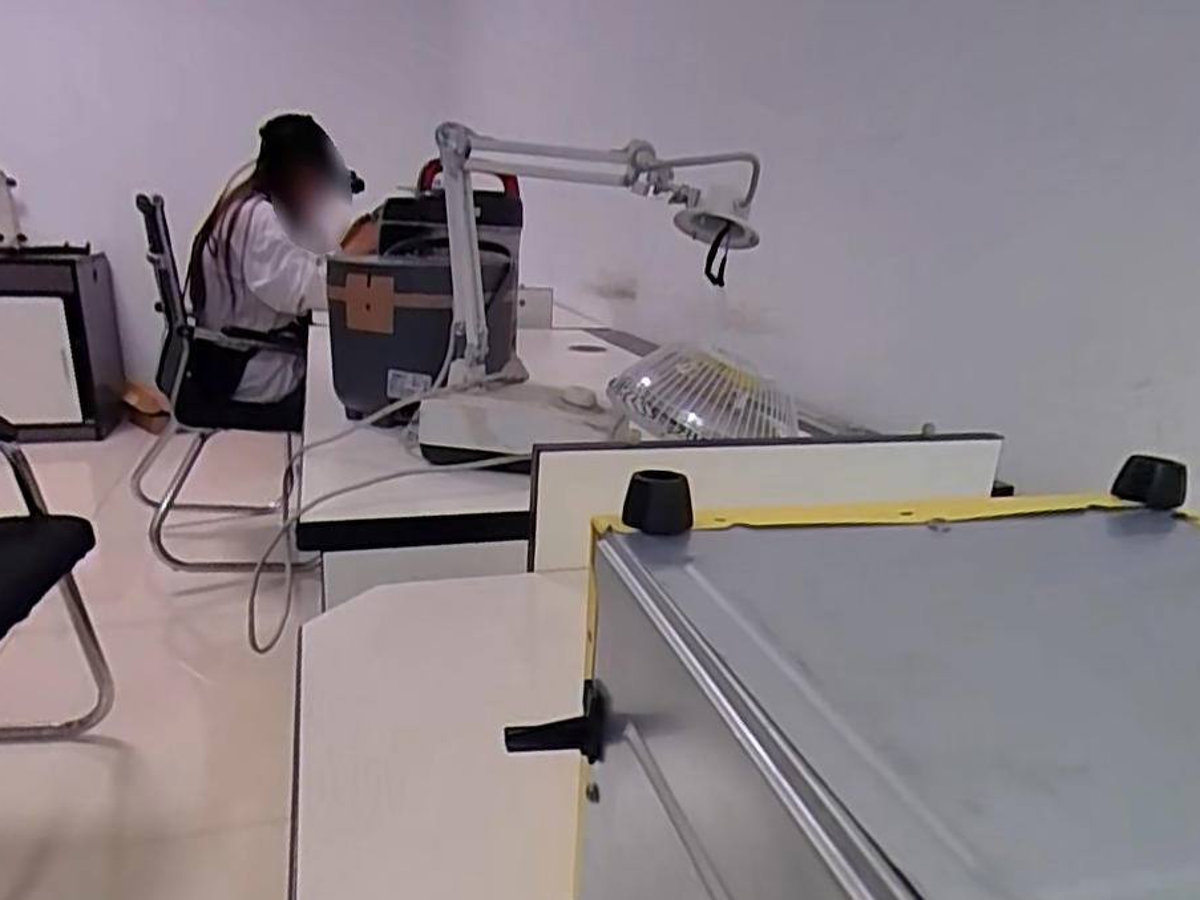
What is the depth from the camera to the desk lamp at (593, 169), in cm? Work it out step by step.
Opposite edges: (449, 242), (759, 242)
Real size across the line of sight ≈ 28.4 cm
Size in pixels = 759 − 449 = 310 px
Focal length ≈ 820 px
Depth = focal length × real size ÷ size in pixels = 820 × 28.4 ÷ 310 = 75.1 cm
